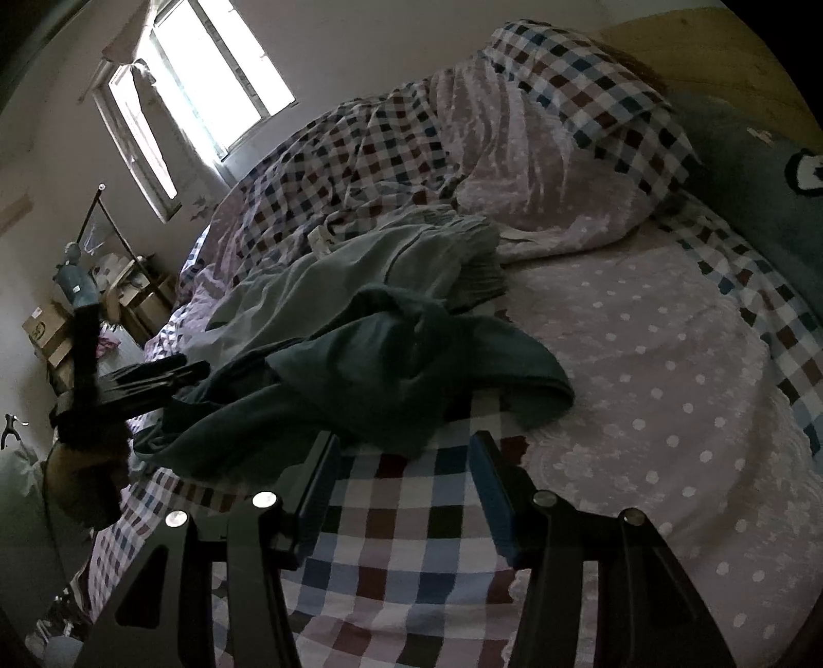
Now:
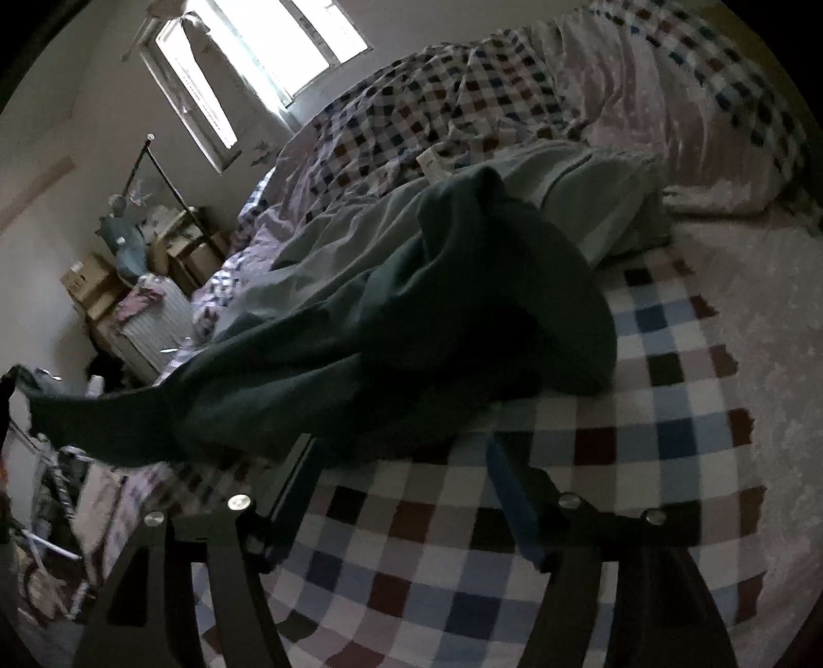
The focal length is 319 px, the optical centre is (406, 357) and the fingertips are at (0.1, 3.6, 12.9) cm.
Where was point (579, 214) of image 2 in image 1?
[413, 285]
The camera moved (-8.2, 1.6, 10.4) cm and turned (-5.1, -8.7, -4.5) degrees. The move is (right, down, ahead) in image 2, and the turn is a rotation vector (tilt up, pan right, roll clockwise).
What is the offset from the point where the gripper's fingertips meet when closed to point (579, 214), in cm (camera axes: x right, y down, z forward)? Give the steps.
Match in image 1: (413, 285)
Lens distortion: too large to triangulate
Depth ≈ 21.6 cm
Right of the camera ≈ 14.4 cm
Down from the camera ≈ -11.9 cm
Offset = (right, down, depth) - fingertips = (14.4, -11.9, 21.6) - (0.1, 3.6, 12.9) = (14.3, -15.5, 8.7) cm
Would closing now pinch that exact spot? no
